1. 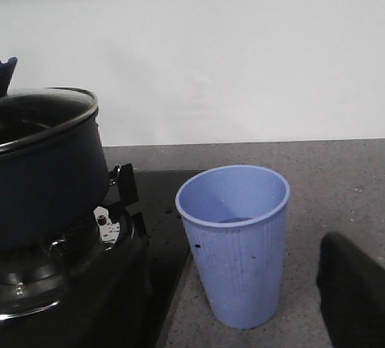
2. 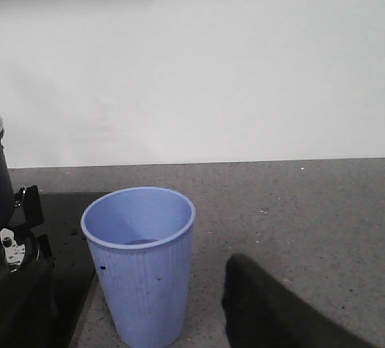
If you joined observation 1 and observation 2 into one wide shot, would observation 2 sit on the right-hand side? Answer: yes
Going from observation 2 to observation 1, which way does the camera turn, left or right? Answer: left
